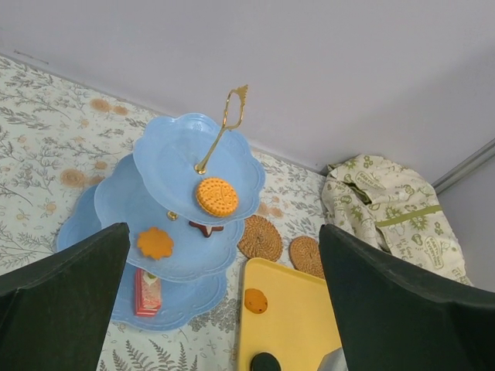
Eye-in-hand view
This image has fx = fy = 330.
Which way in the frame, right or left, does the blue tier at [172, 146] need to be nudged to align with the gripper? Answer: Right.
Based on this photo, does the end effector appear left of the round orange biscuit at [217, 199]? Reply YES or NO. Answer: NO.
